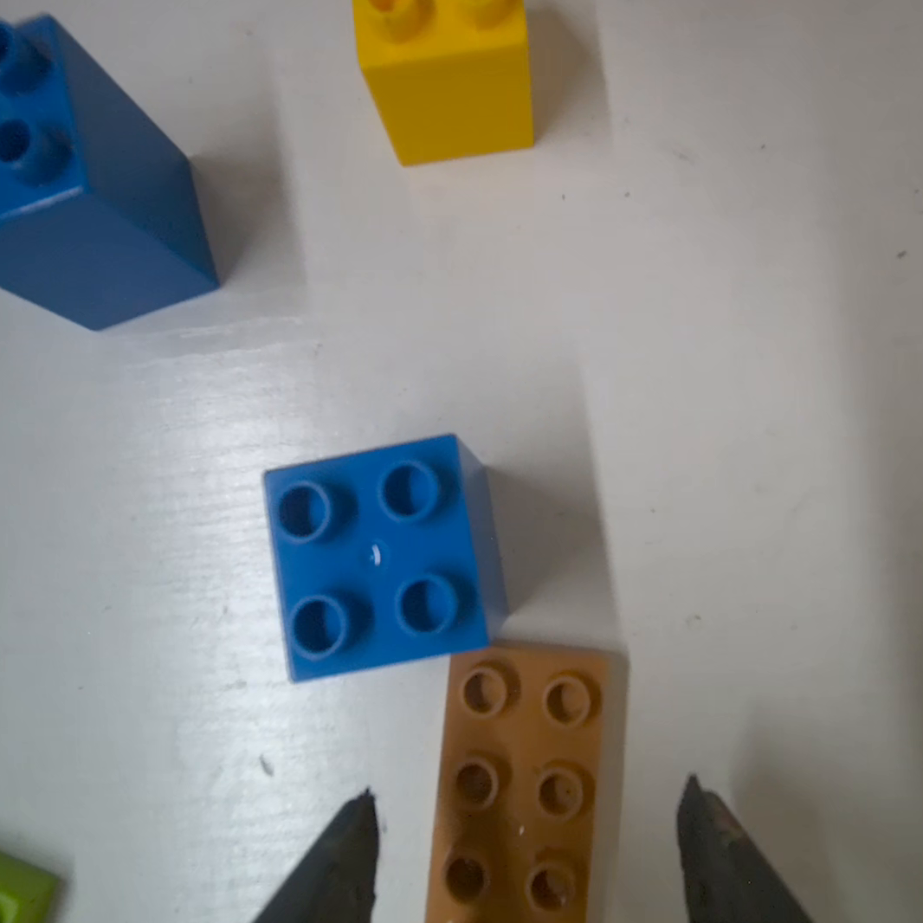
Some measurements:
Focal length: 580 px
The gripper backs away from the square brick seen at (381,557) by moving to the right.
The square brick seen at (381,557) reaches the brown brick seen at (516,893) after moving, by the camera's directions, 22 millimeters right, 60 millimeters down and 16 millimeters forward.
